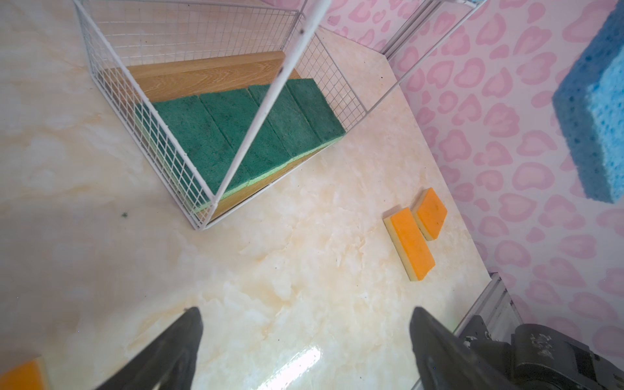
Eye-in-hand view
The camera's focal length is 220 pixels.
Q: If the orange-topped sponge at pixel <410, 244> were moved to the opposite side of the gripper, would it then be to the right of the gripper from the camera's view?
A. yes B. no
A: B. no
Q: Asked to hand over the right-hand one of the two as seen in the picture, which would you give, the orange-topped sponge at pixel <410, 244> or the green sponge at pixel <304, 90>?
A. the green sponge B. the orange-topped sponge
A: B. the orange-topped sponge
